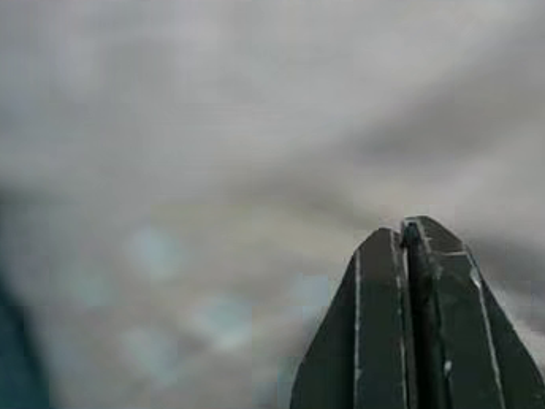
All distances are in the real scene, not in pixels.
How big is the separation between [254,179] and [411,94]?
0.140 feet

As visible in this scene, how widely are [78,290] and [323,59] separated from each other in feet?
0.294

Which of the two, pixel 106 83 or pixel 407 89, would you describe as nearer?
pixel 407 89

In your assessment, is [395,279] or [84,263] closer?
[395,279]

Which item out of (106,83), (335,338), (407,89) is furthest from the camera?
(106,83)

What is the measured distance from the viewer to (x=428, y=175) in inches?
5.96

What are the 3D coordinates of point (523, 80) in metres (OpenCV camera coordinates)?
(0.060, -0.030, 0.148)

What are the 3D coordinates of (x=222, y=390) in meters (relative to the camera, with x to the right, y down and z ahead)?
(-0.012, 0.046, 0.167)

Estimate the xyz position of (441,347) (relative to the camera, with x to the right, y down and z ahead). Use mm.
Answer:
(20, 17, 75)

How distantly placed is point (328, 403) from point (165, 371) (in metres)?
0.104

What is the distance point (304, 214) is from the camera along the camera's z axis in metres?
0.155

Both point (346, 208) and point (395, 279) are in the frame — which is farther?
point (346, 208)

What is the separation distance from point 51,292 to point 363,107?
0.102 metres

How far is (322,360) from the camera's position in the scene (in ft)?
0.262

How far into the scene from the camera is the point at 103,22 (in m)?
0.171

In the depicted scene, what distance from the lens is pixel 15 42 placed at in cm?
18.2

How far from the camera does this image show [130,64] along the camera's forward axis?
6.60 inches

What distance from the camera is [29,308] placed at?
0.202 metres

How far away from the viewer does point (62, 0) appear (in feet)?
0.575

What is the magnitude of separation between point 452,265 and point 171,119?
97mm

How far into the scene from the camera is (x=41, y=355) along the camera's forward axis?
0.208 meters

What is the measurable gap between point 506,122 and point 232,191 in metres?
0.068

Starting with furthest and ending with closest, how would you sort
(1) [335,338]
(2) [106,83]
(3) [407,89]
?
(2) [106,83] → (3) [407,89] → (1) [335,338]
